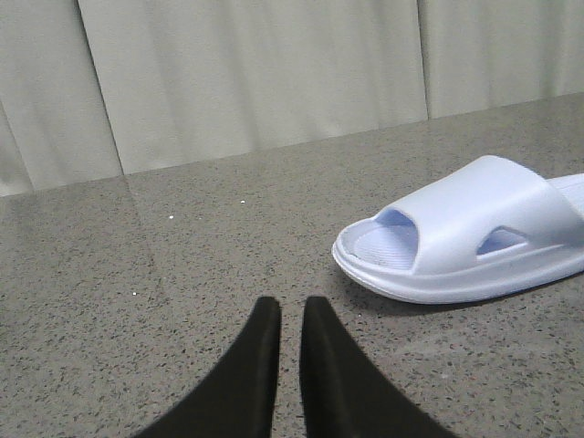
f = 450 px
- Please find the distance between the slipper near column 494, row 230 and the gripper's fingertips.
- Approximately 16.8 centimetres
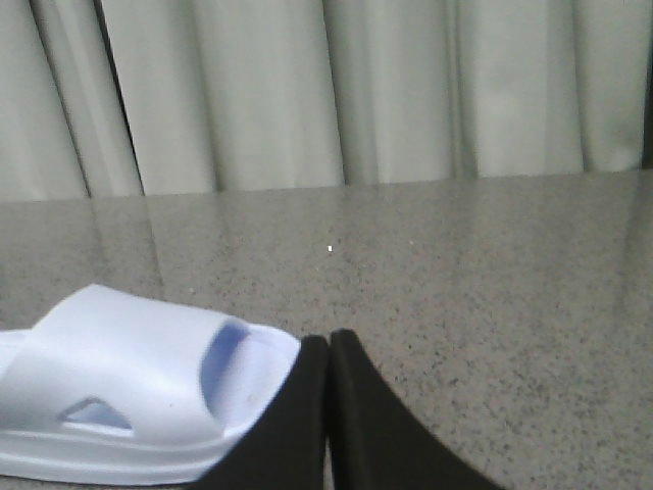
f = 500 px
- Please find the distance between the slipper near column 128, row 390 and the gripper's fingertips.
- Approximately 13.8 centimetres
